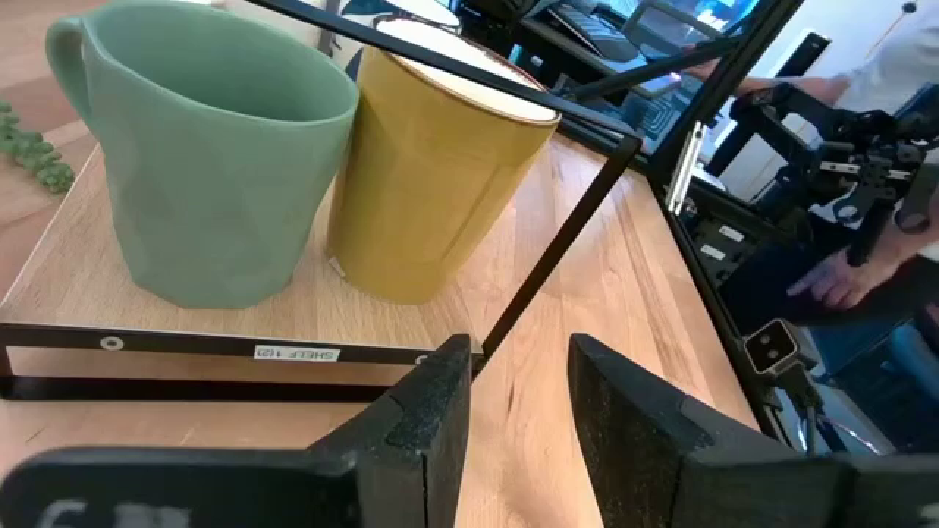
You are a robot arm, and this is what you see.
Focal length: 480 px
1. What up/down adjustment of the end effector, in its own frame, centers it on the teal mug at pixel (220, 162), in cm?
up: 3.5
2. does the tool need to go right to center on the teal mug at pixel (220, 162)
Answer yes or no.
no
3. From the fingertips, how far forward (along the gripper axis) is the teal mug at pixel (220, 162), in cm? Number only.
6.4
